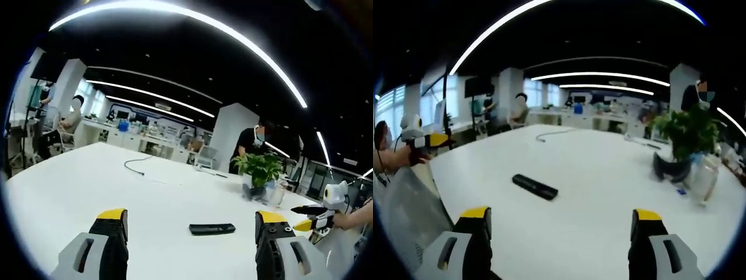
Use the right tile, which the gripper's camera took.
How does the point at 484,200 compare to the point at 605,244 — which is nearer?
the point at 605,244

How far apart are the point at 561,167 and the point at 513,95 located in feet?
12.377

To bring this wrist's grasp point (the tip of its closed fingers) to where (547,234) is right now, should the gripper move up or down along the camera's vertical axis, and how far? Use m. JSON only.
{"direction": "down", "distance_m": 0.103}

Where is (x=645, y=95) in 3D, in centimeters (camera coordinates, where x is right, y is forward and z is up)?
(344.2, 373.1, 216.0)

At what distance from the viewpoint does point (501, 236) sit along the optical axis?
0.170 meters

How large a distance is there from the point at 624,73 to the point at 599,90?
153.1 centimetres

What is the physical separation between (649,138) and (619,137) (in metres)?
1.844

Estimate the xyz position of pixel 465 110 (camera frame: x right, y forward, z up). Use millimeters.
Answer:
(-2711, 2632, 1120)

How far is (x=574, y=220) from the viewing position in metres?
0.224

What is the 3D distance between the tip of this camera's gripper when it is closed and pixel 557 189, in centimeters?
20.4

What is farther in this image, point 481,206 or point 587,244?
point 481,206

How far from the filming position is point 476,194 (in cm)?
26.8

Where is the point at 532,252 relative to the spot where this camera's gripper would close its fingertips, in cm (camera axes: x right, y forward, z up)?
(-5.7, 2.3, -11.8)

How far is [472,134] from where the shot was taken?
1761mm

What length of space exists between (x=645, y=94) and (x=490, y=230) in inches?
217.97

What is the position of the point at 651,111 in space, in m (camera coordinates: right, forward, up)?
(2.208, 2.251, 0.911)

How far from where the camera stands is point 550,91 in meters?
5.192

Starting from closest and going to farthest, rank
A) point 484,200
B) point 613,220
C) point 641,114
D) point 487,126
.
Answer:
point 613,220 < point 484,200 < point 487,126 < point 641,114

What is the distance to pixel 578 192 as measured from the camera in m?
0.311

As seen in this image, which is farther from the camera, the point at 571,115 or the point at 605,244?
the point at 571,115

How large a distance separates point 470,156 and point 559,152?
1.482ft

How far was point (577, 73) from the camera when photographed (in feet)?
13.382

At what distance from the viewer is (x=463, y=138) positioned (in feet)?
5.440

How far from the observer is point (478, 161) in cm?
45.3

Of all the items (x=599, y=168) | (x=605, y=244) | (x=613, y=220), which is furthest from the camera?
(x=599, y=168)

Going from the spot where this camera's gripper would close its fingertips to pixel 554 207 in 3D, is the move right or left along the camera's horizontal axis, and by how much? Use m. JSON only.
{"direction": "left", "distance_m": 0.024}

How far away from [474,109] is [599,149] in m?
1.852
